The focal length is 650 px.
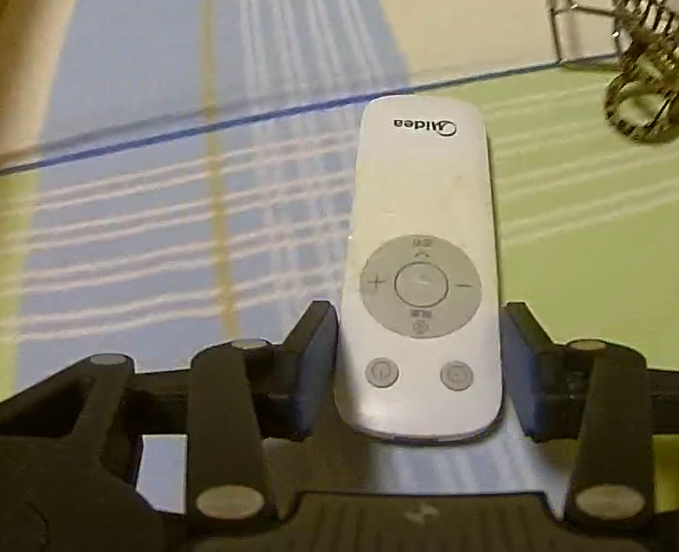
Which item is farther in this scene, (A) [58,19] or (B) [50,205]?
(A) [58,19]

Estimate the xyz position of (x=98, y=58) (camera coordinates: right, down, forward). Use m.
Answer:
(-0.106, -0.089, 0.257)

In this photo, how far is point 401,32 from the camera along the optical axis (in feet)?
0.826

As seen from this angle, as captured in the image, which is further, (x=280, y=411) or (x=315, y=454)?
(x=315, y=454)

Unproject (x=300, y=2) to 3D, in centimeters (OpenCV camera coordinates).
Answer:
(-1.9, -11.9, 26.8)

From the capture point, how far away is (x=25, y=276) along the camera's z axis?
7.87 inches

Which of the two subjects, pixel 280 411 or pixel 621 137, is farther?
pixel 621 137

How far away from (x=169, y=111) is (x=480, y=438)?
0.163 meters

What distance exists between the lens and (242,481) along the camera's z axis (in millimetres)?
72

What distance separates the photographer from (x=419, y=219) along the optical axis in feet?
0.576

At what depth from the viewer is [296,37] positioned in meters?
0.254

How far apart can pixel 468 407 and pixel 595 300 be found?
0.186 ft

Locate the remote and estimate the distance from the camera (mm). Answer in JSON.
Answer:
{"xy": [417, 276], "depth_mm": 167}

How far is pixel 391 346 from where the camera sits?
0.523 feet

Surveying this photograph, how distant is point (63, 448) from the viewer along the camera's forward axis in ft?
0.241

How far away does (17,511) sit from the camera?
0.201 ft

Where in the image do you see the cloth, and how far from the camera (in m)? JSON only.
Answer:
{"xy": [656, 302], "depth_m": 0.177}

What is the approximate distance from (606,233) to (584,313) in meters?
0.031

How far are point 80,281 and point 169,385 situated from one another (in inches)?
4.34
